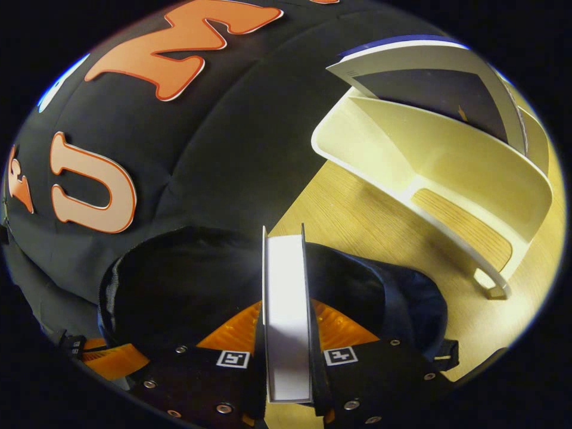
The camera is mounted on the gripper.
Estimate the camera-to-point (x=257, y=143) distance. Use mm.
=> 390 millimeters.
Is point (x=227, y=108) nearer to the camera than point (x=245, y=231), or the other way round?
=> Point (x=227, y=108) is closer.
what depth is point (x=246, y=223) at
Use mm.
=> That's 513 millimeters.
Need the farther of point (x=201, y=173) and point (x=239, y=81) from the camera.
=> Point (x=201, y=173) is more distant.
